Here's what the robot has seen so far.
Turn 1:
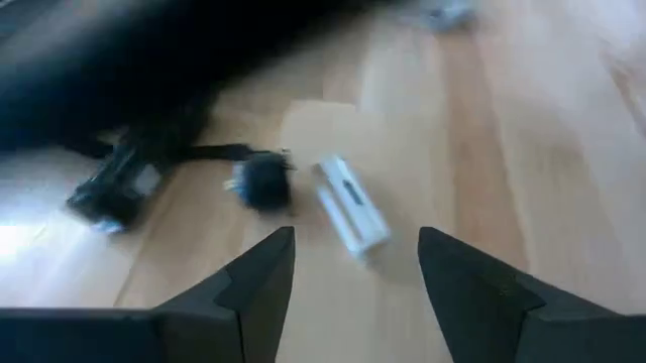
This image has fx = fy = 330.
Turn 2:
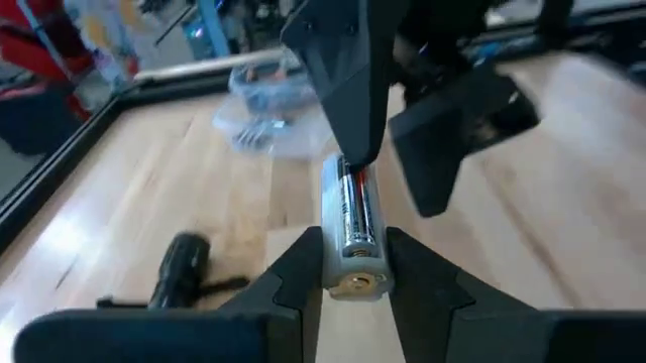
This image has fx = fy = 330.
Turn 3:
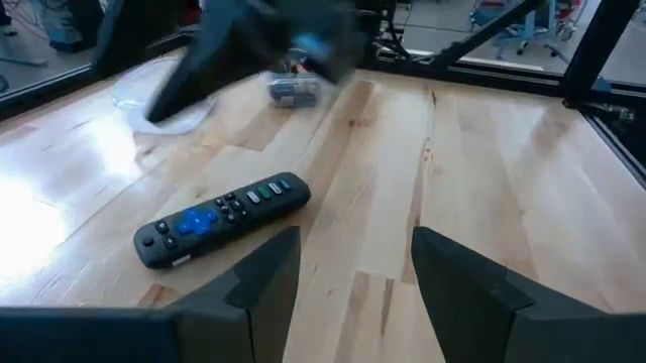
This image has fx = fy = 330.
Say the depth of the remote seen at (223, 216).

25.3 cm.

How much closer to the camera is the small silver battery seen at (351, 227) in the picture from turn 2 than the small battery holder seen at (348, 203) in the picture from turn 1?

8.4 cm.

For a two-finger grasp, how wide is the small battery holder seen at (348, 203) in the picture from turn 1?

2.5 cm.

